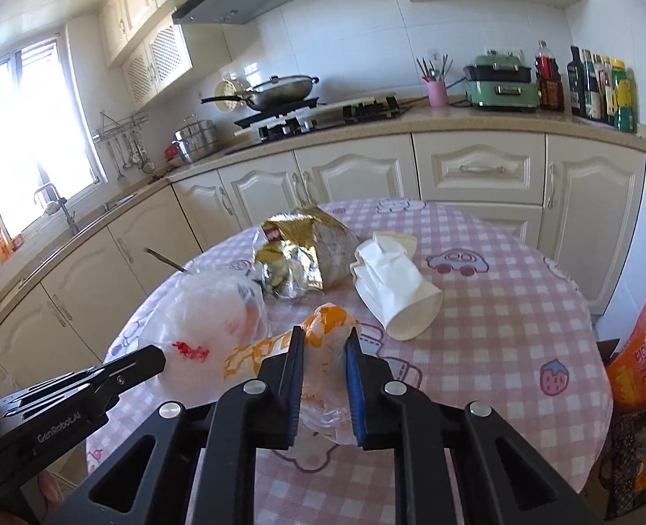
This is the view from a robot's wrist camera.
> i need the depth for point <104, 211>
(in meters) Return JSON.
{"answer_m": 1.344}
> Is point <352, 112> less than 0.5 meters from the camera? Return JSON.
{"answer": false}
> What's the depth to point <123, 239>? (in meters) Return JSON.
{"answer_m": 1.069}
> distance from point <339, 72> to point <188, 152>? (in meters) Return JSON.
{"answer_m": 1.013}
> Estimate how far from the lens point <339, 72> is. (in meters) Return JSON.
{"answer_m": 1.144}
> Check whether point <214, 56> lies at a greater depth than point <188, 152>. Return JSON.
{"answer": false}
